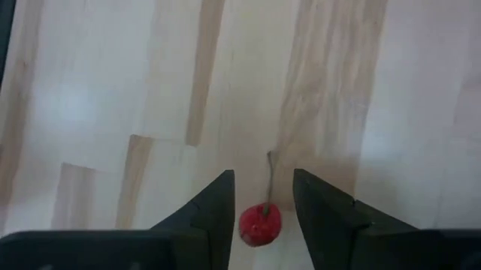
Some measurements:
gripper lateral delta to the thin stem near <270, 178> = Right by 0.6cm.
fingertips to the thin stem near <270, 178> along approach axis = 2.2cm.
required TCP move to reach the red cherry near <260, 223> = Left by 0.1cm / down by 2.5cm / back by 0.1cm.
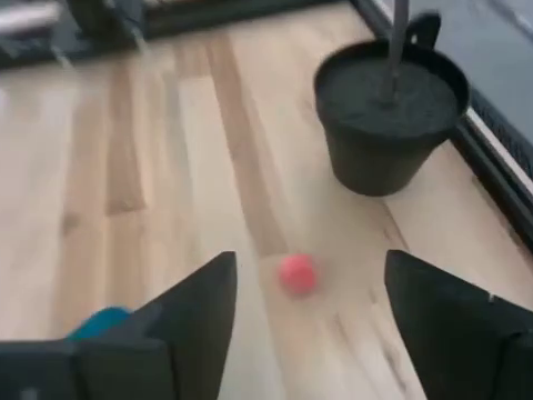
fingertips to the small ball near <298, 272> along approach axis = 15.9cm.
